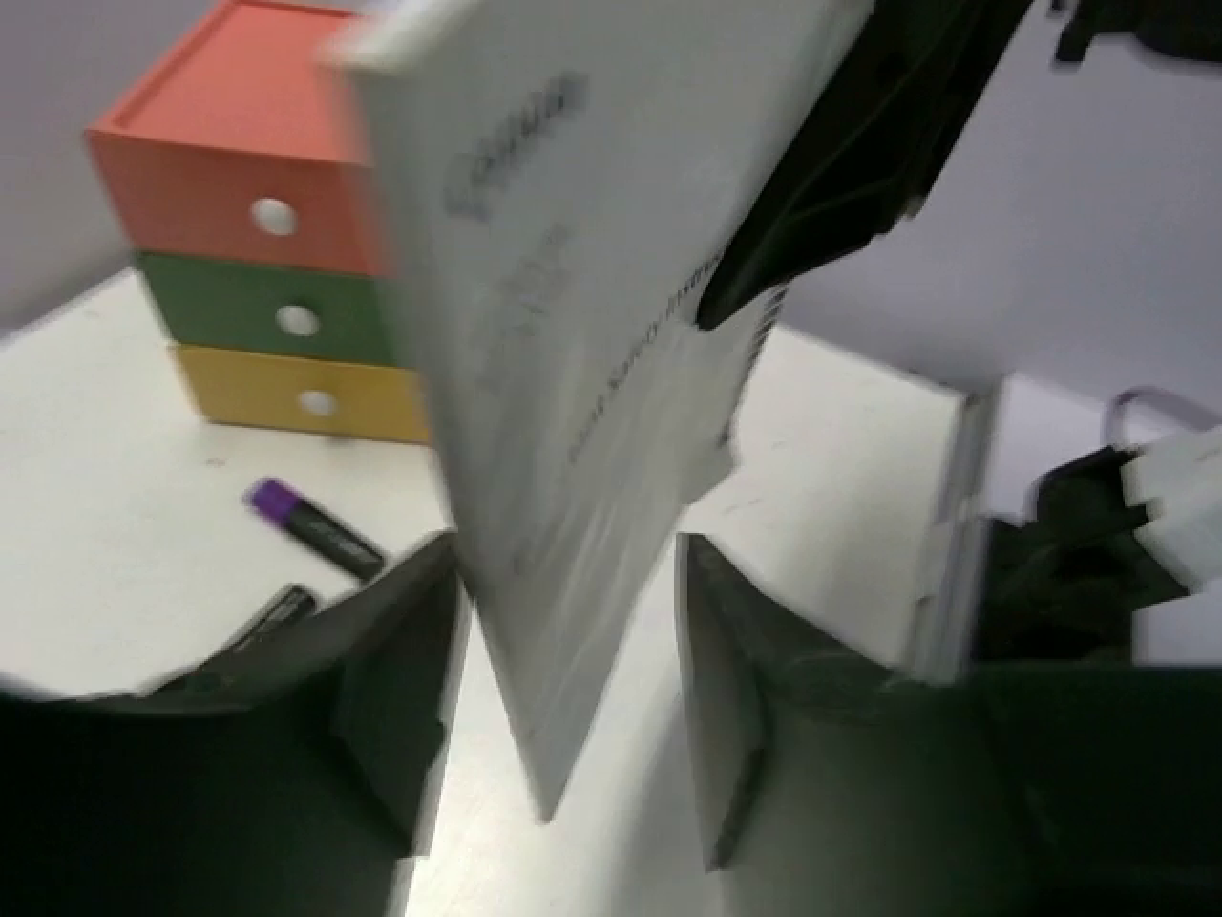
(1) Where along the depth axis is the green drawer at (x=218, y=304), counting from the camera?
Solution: approximately 46.4 centimetres
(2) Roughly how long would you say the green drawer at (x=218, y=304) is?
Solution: approximately 14.2 centimetres
